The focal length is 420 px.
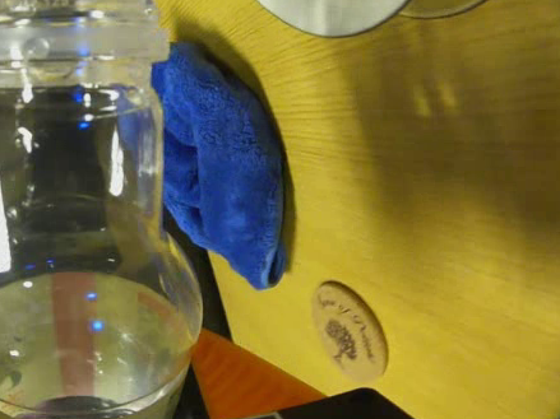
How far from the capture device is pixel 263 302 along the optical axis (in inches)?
18.20

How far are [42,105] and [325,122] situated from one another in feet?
0.603

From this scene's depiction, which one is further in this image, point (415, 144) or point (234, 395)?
point (415, 144)

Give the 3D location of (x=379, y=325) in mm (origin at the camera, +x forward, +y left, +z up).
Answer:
(261, -74, -85)

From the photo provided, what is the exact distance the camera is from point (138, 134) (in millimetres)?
74

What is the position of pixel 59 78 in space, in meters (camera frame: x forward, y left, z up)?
(0.059, 0.037, 0.026)

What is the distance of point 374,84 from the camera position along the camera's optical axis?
18.0 centimetres

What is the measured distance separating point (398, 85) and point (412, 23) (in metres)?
0.033

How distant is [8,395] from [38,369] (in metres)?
0.013

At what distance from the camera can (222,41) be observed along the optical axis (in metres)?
0.275

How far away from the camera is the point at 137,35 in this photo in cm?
6.6

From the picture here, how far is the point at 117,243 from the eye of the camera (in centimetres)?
7.8

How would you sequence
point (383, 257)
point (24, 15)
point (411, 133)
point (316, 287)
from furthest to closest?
point (316, 287)
point (383, 257)
point (411, 133)
point (24, 15)

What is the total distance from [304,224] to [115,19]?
250 millimetres

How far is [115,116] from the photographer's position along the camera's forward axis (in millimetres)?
69

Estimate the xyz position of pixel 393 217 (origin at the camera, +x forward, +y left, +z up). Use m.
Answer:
(0.213, -0.062, -0.006)

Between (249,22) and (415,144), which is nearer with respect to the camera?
(415,144)

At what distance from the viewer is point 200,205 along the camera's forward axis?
0.313m

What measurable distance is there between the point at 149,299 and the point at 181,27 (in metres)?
0.308

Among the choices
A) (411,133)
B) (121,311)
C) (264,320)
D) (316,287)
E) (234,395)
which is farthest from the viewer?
(264,320)

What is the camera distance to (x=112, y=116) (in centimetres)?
6.9
